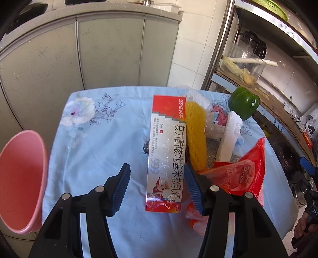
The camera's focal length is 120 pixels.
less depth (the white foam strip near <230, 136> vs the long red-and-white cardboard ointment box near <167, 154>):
The long red-and-white cardboard ointment box.
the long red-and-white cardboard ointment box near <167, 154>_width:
4 centimetres.
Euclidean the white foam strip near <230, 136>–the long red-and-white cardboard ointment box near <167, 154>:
12 centimetres.
